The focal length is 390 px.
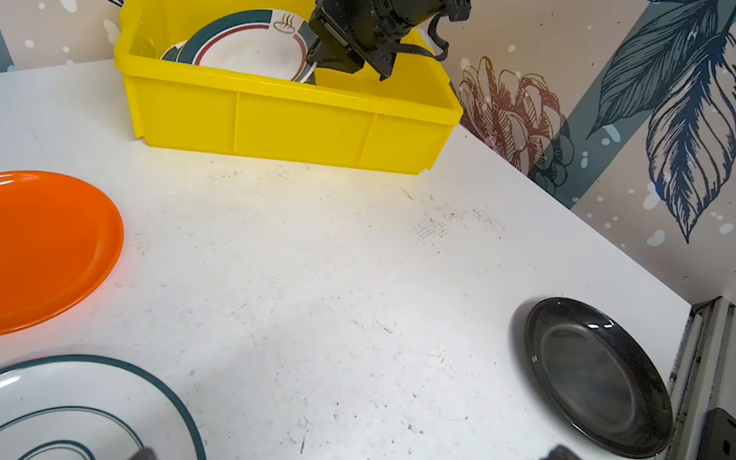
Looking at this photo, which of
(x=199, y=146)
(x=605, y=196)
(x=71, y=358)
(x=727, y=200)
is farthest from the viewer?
(x=605, y=196)

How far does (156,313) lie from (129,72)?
20.4cm

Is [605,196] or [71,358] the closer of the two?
[71,358]

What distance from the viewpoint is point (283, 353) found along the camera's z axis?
1.022 feet

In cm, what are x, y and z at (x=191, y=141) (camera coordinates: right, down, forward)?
(-19.2, -9.0, 41.6)

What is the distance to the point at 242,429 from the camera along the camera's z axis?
0.876ft

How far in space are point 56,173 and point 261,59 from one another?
257mm

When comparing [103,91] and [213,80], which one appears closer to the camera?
[213,80]

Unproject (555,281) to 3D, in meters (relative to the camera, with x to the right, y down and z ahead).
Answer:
(0.225, 0.059, 0.477)

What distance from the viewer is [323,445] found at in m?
0.28

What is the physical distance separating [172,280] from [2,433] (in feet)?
0.45

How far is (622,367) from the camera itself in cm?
41.0

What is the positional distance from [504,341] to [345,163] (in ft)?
0.86

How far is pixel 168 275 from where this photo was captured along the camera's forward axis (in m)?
0.32

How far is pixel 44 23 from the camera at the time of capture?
439 millimetres

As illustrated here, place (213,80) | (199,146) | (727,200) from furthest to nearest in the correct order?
(727,200), (199,146), (213,80)

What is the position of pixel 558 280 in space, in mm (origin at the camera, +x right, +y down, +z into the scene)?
(229, 58, 478)

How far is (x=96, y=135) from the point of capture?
0.40 metres

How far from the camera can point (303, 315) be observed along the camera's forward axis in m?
0.34

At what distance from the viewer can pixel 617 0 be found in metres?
0.52

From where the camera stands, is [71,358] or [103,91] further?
[103,91]

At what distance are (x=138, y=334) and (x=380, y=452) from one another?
0.20 metres

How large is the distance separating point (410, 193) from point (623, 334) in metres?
0.28
